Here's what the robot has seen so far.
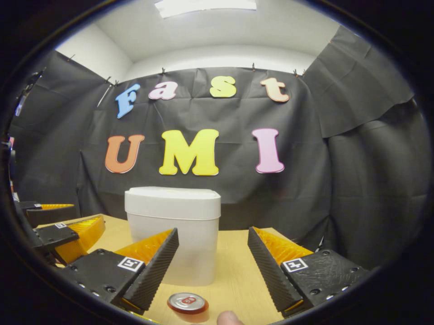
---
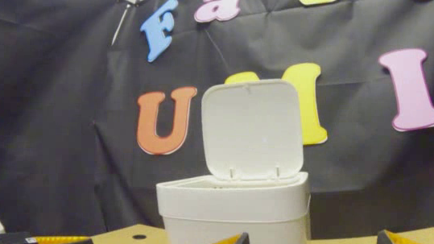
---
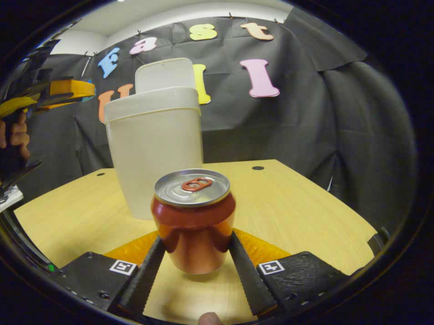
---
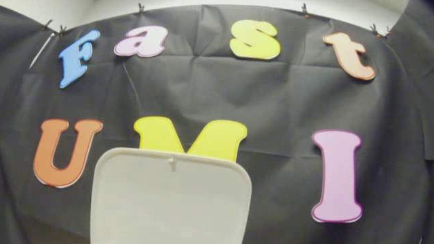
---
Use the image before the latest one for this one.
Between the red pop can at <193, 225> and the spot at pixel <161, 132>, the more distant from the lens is the spot at pixel <161, 132>.
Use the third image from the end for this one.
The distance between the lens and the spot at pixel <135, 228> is 100.3 cm.
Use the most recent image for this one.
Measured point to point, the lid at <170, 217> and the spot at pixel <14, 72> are 120.0 cm apart.
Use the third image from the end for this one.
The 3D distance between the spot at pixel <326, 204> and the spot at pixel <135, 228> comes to 80.5 cm.
